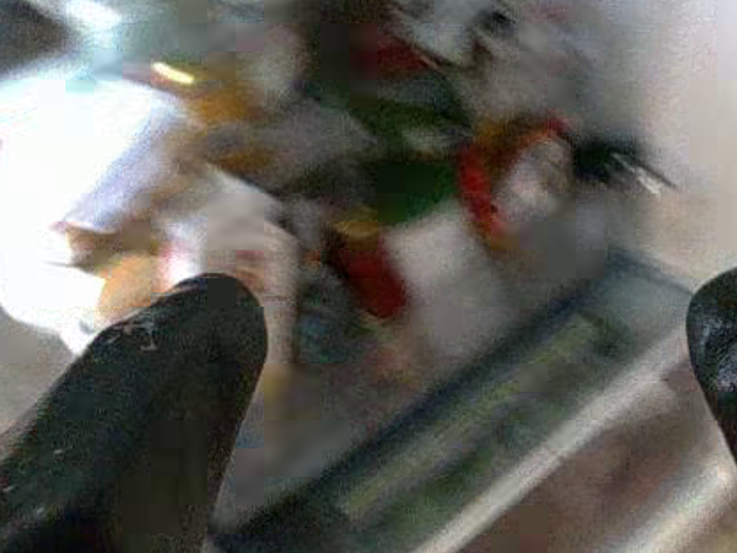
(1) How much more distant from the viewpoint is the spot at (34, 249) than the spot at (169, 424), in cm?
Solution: 40.6
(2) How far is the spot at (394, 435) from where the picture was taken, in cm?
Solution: 62.4
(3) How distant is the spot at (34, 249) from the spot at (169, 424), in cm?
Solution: 44.9
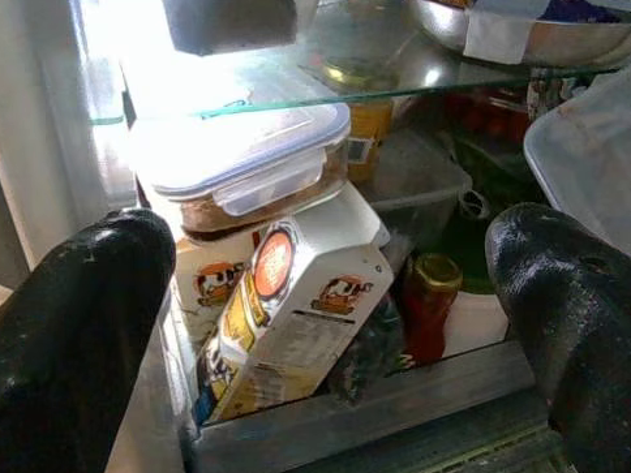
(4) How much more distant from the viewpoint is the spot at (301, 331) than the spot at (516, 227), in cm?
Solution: 26.6
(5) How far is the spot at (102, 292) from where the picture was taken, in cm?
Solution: 7.2
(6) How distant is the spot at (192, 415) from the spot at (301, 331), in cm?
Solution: 11.0
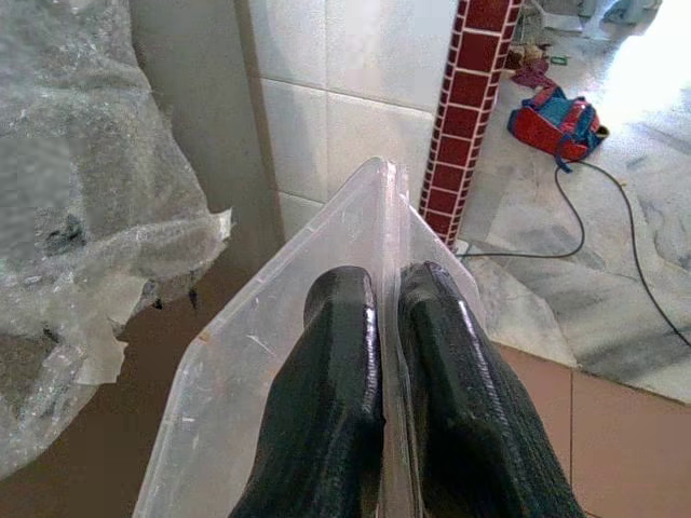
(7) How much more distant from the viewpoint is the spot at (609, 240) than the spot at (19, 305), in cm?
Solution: 84.2
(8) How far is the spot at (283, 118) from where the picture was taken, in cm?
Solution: 71.4
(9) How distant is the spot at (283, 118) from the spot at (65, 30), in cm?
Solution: 45.3
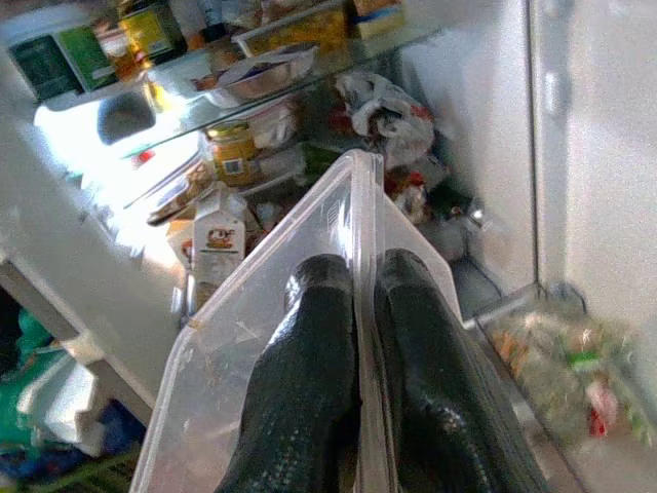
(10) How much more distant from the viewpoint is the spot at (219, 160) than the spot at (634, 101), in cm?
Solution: 25.5
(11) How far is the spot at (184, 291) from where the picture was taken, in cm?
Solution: 61.6
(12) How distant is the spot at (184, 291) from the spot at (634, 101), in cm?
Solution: 56.9
